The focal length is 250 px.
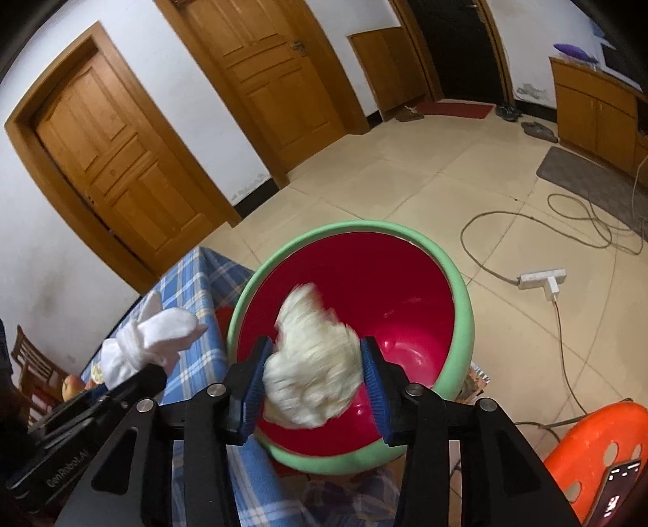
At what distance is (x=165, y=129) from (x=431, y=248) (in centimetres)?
167.0

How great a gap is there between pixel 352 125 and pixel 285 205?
3.419 feet

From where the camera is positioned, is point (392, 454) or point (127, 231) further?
point (127, 231)

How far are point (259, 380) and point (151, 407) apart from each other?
1.67 inches

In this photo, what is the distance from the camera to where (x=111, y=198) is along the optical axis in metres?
1.32

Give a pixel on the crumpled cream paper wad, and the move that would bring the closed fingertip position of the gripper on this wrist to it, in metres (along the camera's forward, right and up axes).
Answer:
[312,365], offset (-0.038, -0.003, 0.003)

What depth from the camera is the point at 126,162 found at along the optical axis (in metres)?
1.25

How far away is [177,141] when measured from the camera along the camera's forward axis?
1223 mm

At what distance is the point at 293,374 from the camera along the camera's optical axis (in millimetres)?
90

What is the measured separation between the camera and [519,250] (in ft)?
2.17

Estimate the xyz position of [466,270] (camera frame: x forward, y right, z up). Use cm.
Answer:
(72.7, 48.9, 2.1)

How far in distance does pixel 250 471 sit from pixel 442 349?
12.13 inches

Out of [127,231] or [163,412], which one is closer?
[163,412]

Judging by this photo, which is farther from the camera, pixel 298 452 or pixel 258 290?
pixel 258 290

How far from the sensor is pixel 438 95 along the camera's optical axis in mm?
1835

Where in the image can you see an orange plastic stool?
[595,450]

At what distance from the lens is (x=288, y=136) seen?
1781 mm

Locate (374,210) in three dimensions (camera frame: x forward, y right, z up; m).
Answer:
(1.145, 0.267, 0.317)

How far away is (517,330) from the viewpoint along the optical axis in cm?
52.7
